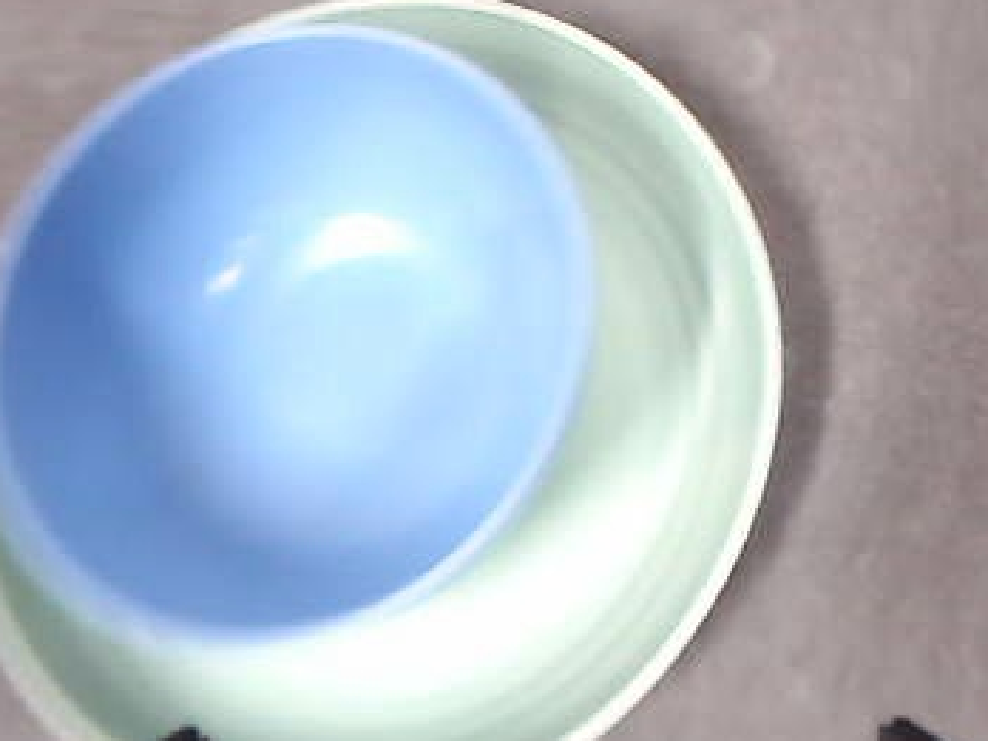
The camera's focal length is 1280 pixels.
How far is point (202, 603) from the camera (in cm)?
27.5
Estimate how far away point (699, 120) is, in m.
0.326
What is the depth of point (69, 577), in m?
0.272
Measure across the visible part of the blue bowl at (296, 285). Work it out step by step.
Real size ~ 13.6 cm
Edges: (264, 634), (311, 28)
Apparent size = sqrt((311 - 264)**2 + (634 - 28)**2) = 608 px
